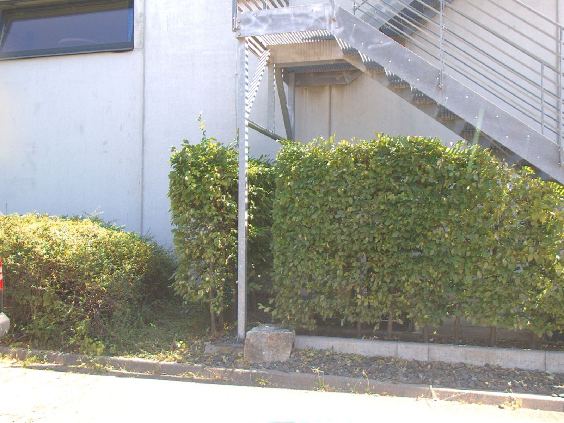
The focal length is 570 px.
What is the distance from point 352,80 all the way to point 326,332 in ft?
11.3

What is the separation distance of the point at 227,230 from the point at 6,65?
5.68 metres

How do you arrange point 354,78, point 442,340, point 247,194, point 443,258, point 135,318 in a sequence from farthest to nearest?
1. point 354,78
2. point 247,194
3. point 135,318
4. point 442,340
5. point 443,258

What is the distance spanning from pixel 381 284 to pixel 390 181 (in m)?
1.01

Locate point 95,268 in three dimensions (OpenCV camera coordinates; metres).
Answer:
(-1.98, 0.57, 6.03)

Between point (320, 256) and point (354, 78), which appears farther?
point (354, 78)

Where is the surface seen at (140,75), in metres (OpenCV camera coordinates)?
(-2.16, -1.98, 8.66)

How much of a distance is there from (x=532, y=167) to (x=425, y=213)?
0.99 metres

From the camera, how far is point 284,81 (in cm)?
717

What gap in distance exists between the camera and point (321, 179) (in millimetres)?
5495

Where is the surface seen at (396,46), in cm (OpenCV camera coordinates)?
(109, -150, 539)

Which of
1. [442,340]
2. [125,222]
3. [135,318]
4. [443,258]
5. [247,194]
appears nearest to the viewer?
[443,258]

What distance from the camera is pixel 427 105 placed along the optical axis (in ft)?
20.7

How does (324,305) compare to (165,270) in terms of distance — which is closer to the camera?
(324,305)

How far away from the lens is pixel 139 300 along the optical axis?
6.32 meters

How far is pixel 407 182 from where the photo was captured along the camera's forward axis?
5.32 m

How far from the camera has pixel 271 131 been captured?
6587 mm

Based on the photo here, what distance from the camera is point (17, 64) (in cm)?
924

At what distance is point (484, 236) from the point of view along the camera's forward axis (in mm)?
5081

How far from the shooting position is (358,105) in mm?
7762

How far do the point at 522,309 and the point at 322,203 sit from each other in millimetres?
2010

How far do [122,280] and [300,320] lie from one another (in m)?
1.98

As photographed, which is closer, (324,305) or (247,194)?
(324,305)
